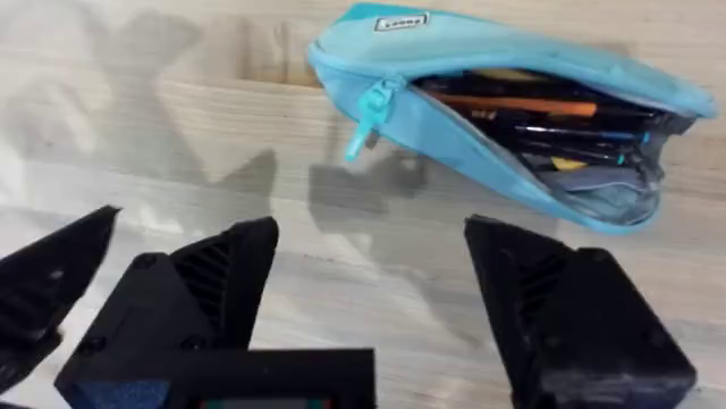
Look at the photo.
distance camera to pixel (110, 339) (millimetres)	124
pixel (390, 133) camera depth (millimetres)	272
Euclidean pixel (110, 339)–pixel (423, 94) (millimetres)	173
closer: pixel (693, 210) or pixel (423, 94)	pixel (423, 94)
